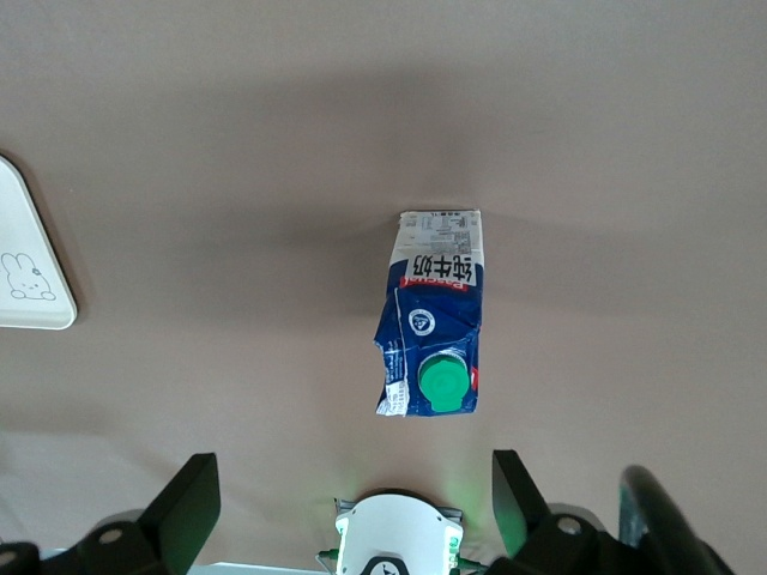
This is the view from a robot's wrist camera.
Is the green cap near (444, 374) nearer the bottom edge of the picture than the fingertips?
No.

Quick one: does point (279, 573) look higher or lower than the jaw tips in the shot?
Point (279, 573) is lower in the shot.

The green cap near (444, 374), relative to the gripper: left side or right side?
The answer is right.

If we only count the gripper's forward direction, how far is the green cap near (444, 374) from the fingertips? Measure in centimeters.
About 12.6 cm along the axis.

